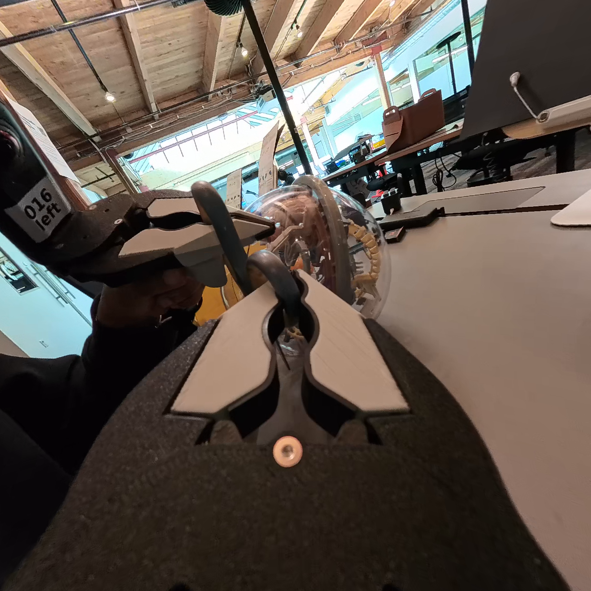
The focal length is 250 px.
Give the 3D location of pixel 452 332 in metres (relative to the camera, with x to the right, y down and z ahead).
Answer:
(0.166, 0.039, 0.262)

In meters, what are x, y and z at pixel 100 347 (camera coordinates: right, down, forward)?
(-0.224, 0.059, 0.284)

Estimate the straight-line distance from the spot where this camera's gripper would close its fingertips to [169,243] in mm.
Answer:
84

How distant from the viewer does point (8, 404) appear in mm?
290

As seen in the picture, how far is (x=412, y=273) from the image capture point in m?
0.395

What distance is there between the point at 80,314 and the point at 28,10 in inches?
156.62

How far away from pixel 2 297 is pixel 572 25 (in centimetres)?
511.0

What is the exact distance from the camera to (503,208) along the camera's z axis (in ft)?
1.495

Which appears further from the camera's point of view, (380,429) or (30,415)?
(30,415)

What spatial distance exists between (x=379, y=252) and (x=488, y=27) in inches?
17.10

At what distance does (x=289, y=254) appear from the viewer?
20.5cm

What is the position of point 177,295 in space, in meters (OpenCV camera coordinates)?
(-0.111, 0.000, 0.233)

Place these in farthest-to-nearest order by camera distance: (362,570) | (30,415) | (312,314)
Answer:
1. (30,415)
2. (312,314)
3. (362,570)

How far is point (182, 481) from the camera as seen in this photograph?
0.156 ft

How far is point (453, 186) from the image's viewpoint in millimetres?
3135

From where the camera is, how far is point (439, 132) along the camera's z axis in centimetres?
196.9

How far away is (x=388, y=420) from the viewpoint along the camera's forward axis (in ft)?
0.205

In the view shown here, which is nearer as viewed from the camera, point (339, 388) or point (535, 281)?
point (339, 388)

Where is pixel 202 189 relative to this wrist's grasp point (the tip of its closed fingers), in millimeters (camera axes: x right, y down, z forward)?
(-48, -41, -23)

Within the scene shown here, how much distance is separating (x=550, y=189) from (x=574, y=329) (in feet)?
1.268

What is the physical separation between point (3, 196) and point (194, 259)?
0.112 m

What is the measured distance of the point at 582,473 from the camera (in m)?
0.138

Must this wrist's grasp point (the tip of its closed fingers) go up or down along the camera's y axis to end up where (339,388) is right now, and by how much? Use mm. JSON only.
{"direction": "down", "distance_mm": 41}

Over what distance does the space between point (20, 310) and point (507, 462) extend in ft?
16.581

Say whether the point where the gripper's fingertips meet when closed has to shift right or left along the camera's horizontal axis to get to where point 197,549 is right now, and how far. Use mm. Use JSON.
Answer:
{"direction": "left", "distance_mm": 16}

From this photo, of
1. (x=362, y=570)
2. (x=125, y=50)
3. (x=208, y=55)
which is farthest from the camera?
(x=208, y=55)

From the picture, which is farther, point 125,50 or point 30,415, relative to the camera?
point 125,50
